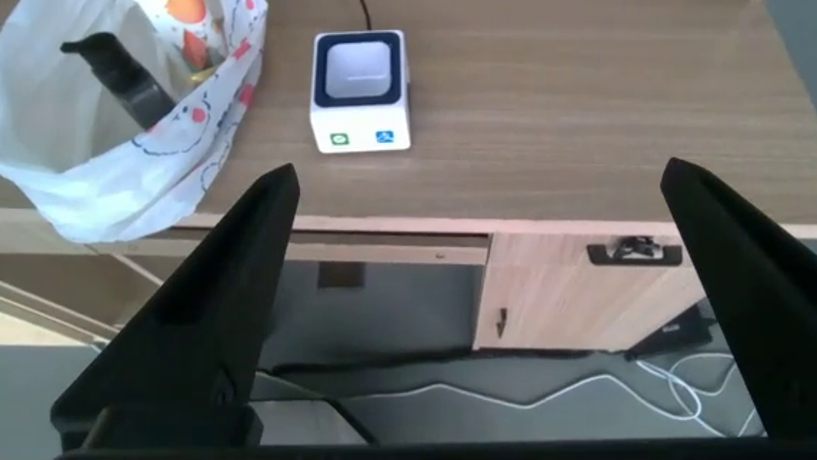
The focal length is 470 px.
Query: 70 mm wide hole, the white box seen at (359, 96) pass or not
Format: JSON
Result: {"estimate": false}
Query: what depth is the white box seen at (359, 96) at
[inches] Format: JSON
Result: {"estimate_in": 17.8}
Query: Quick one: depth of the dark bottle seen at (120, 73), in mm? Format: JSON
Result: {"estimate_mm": 402}
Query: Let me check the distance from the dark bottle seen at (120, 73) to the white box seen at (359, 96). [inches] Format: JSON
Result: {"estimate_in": 8.1}
